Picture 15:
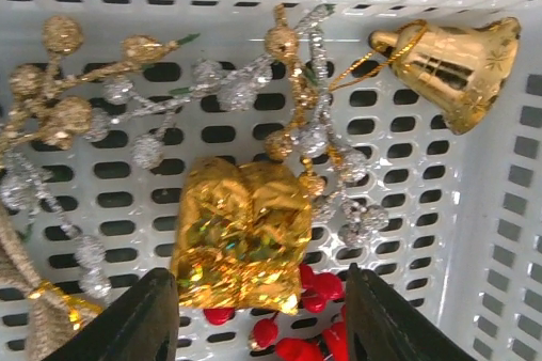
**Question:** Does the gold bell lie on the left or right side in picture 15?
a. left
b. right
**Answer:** b

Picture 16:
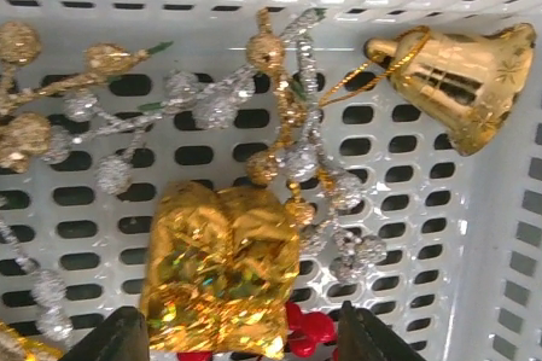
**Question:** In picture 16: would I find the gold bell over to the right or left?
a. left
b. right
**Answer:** b

